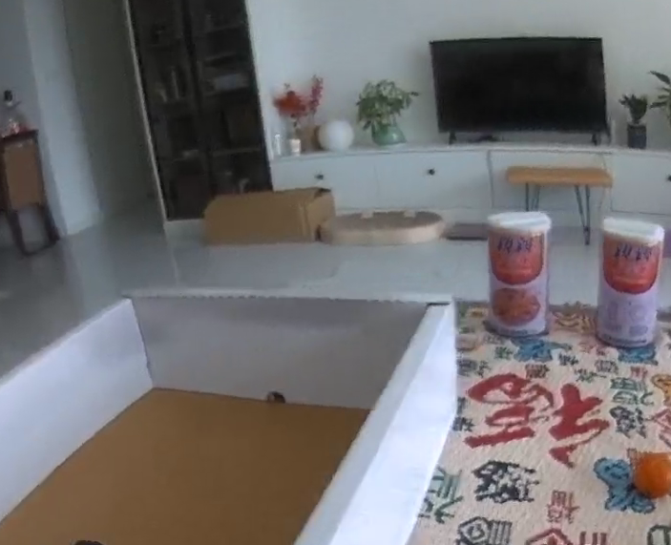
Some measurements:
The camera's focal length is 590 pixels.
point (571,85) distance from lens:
265 cm
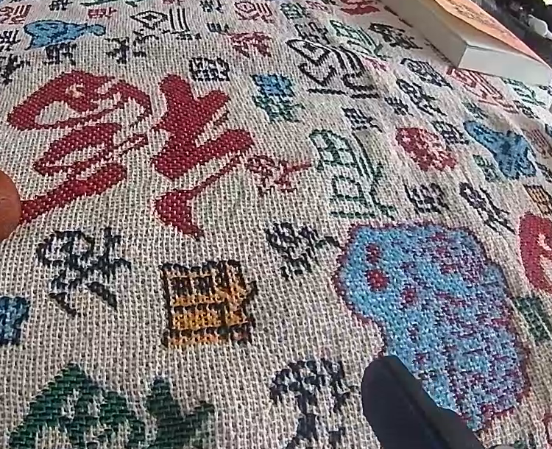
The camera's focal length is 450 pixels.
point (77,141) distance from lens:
19 cm
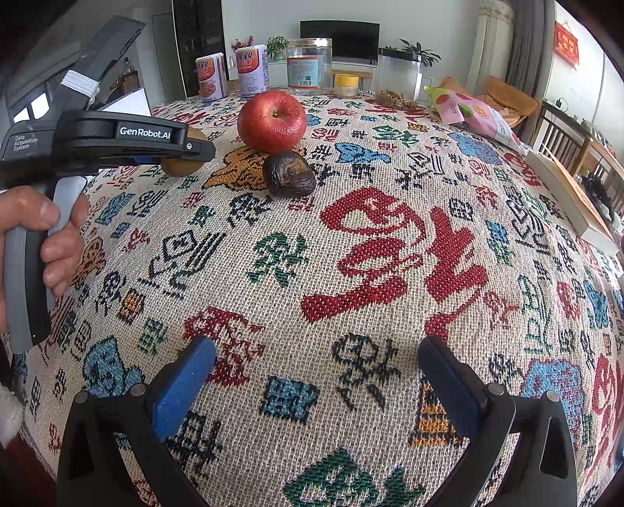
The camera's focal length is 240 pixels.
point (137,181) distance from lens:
21 cm
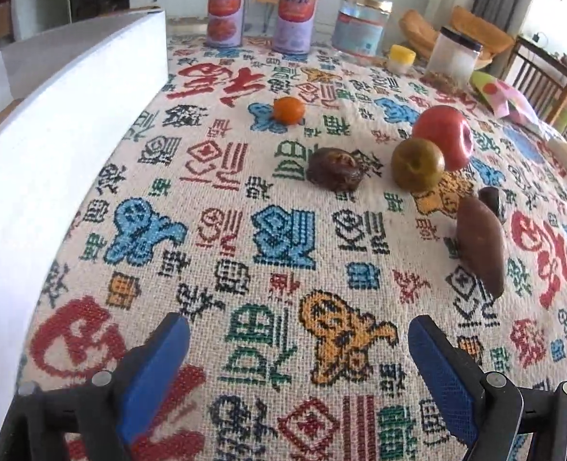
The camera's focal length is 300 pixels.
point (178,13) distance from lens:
209 cm
